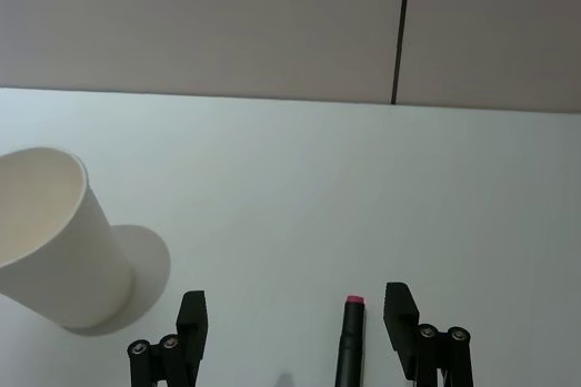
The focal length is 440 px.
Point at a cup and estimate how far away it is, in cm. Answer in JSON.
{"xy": [22, 226], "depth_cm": 30.5}
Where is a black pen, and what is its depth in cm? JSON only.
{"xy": [348, 382], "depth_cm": 27.5}
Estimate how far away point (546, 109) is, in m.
0.431
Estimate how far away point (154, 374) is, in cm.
14.0
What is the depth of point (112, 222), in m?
0.392
